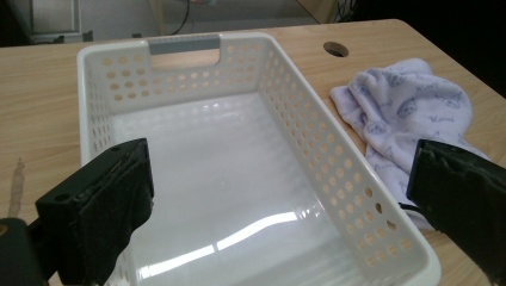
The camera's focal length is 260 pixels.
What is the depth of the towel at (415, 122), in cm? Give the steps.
Actual span ≈ 13.5 cm
Opposite edges: (367, 151), (465, 92)
Span in the image = sqrt((465 - 367)^2 + (151 - 92)^2) = 114 px
Distance from the camera = focal length * actual span / span in the image = 260 * 13.5 / 114 = 30.8 cm
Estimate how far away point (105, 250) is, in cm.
6.4
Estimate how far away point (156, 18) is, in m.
1.556
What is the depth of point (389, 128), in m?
0.332
